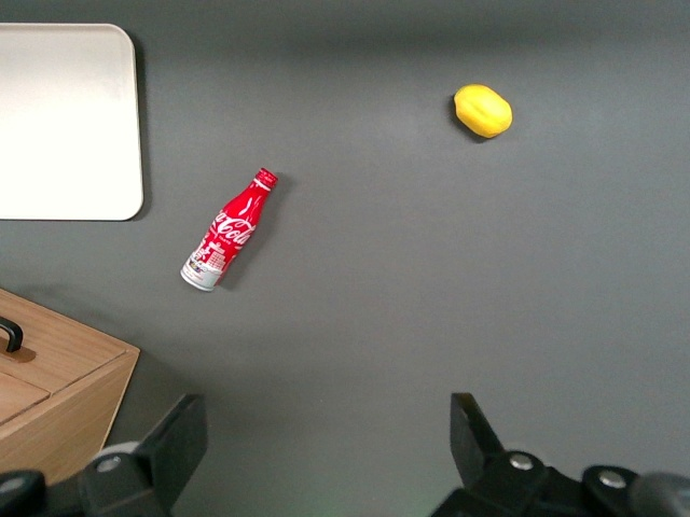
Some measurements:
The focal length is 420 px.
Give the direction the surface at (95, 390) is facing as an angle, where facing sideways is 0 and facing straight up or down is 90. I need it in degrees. 0
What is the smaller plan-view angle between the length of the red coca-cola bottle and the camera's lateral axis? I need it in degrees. 54
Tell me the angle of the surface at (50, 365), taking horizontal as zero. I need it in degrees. 89
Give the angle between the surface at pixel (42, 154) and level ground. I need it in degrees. 0
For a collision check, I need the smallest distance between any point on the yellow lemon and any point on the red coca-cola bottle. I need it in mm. 253
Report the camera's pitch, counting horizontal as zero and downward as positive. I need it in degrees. 82
